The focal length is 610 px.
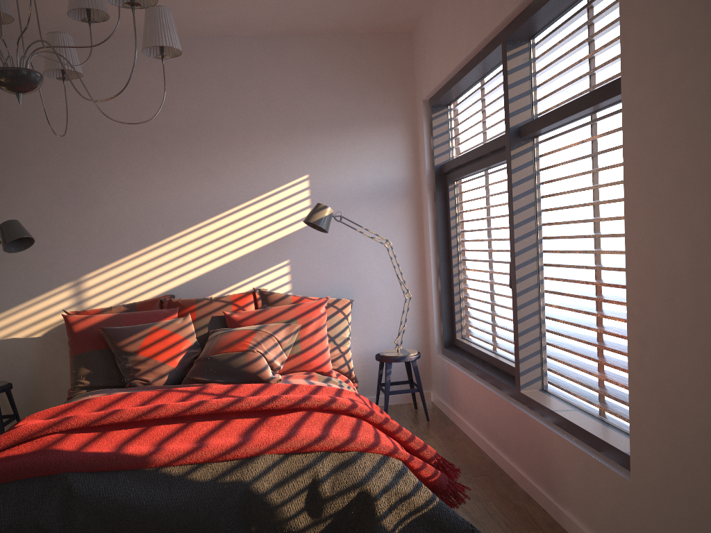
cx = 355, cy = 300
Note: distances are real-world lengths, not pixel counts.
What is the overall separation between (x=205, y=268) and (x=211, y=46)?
64.6 inches

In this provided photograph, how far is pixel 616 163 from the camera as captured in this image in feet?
7.98

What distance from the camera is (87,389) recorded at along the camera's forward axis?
12.7ft

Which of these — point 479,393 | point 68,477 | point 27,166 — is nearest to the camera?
point 68,477

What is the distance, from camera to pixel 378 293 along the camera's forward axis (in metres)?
4.88

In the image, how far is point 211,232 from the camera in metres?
4.67

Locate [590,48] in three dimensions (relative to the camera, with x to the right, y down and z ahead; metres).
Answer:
(0.98, -1.05, 2.56)

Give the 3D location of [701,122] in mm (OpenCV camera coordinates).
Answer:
(954, -490, 1695)

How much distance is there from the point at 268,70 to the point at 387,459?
321 cm

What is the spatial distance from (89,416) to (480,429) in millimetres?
2274

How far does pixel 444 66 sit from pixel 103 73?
8.07 feet

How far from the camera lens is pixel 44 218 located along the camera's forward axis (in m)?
4.50

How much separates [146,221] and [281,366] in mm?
1643

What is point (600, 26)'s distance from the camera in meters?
2.47

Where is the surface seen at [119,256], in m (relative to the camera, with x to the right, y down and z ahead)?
(-1.76, -0.33, 4.60)

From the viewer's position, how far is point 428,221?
4.72 metres

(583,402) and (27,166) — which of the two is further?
(27,166)

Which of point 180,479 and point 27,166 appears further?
point 27,166

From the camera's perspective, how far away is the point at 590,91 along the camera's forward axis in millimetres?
2460

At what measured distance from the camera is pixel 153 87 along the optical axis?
14.9ft

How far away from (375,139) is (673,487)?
3.49m

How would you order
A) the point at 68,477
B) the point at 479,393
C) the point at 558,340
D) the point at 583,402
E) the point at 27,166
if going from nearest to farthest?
the point at 68,477
the point at 583,402
the point at 558,340
the point at 479,393
the point at 27,166

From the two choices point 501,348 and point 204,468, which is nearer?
point 204,468
